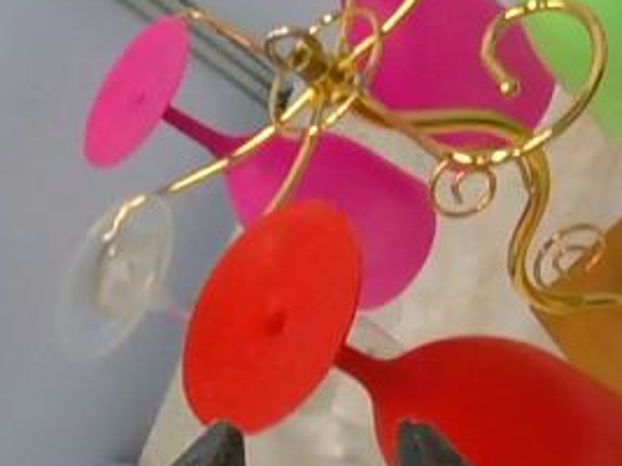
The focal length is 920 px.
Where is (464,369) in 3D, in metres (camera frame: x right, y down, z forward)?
(0.053, 0.047, 0.308)

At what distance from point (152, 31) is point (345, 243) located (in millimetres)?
208

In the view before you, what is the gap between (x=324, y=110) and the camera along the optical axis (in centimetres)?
35.2

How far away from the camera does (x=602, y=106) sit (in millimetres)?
400

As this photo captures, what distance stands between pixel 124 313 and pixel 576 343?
343 millimetres

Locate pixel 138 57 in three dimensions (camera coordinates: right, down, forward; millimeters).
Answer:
(-78, -79, 429)

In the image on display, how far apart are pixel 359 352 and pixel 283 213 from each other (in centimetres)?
5.1

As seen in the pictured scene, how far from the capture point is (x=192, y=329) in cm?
29.8

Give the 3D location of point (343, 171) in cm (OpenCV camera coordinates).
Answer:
(1.7, -3.0, 45.8)

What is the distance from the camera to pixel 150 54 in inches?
16.61

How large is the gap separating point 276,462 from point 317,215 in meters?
0.531

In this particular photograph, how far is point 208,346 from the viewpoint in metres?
0.287

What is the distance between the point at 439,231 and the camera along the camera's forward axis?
0.752 meters

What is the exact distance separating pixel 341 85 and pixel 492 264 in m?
0.373

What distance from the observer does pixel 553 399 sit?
311 millimetres

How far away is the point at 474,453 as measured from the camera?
0.295 m

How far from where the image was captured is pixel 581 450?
1.021 ft
